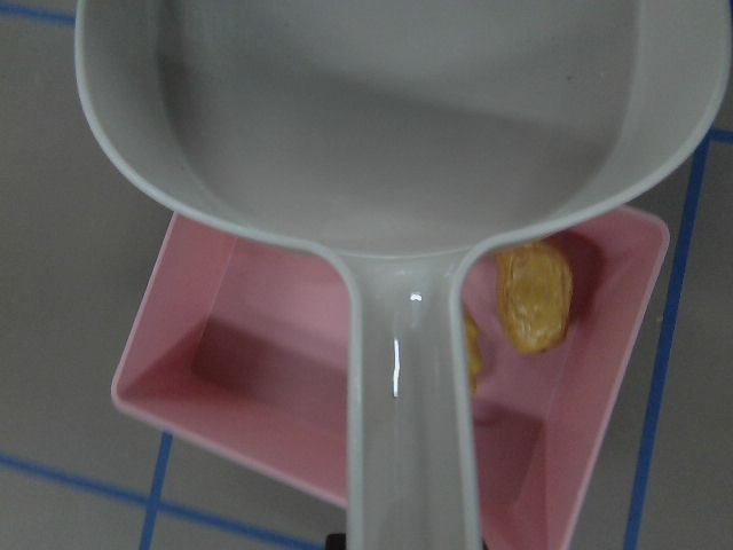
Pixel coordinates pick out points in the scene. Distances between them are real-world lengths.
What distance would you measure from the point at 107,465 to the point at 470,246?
1.569ft

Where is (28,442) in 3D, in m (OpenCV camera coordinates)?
(-0.319, 0.155, 0.499)

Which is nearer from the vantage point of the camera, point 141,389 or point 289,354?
point 141,389

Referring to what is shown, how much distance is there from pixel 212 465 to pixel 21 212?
296 mm

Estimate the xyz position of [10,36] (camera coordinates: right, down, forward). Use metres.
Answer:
(-0.333, -0.227, 0.495)

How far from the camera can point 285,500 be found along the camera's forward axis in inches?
18.62

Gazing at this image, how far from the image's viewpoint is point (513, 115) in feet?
0.700

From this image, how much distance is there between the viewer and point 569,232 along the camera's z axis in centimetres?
42.5

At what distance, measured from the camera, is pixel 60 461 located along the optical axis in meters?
0.496

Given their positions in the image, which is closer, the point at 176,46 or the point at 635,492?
the point at 176,46

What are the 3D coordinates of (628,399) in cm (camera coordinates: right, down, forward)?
(21.4, 9.9, 43.7)

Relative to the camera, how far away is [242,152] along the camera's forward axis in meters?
0.214

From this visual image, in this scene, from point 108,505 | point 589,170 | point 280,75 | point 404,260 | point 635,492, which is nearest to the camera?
point 404,260

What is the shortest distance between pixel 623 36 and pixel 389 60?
9.1 cm

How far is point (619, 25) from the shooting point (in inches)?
8.09

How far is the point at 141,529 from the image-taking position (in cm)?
48.7

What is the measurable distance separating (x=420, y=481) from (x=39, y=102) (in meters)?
0.530

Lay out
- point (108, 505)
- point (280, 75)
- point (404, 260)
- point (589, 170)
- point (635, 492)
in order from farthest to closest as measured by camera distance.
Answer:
point (108, 505) → point (635, 492) → point (280, 75) → point (589, 170) → point (404, 260)

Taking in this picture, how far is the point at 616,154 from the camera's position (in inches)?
7.64

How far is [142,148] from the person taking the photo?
179 mm

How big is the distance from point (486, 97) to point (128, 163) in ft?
0.450

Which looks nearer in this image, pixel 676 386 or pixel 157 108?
pixel 157 108

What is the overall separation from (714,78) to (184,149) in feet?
0.601
